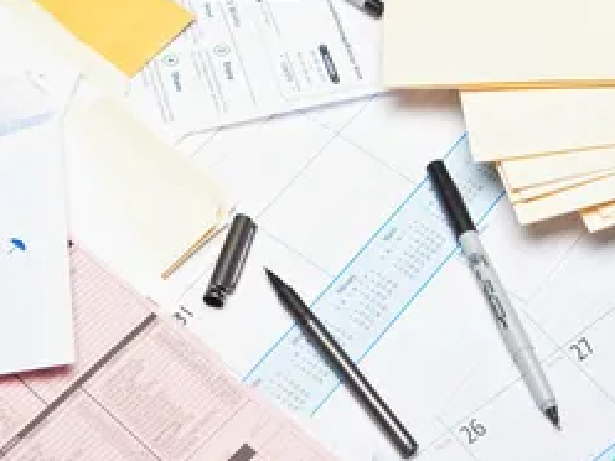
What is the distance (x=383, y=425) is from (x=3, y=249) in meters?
0.26

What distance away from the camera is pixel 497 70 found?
0.80 meters

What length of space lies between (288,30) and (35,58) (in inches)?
6.9

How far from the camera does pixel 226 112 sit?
84 centimetres

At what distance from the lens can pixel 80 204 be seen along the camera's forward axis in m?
0.80

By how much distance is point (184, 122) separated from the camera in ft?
2.74

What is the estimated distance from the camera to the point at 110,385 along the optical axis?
73cm

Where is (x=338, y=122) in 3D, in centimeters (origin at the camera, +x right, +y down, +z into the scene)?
(2, -7, 84)

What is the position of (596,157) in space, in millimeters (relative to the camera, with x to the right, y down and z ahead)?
(179, -45, 770)

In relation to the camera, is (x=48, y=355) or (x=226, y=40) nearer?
(x=48, y=355)

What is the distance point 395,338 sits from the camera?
0.76 meters

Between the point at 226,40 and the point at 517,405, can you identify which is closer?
the point at 517,405

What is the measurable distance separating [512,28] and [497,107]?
0.06 meters

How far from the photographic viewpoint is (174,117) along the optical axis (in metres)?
0.84

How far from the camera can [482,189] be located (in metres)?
0.81

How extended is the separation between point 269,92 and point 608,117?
225 millimetres

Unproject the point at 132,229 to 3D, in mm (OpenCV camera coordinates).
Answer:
(-112, -1, 790)

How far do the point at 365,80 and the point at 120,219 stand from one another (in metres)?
0.19

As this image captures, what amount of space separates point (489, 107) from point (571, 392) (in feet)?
0.63

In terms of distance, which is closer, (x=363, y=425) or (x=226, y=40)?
(x=363, y=425)

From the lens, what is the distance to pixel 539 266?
0.78m
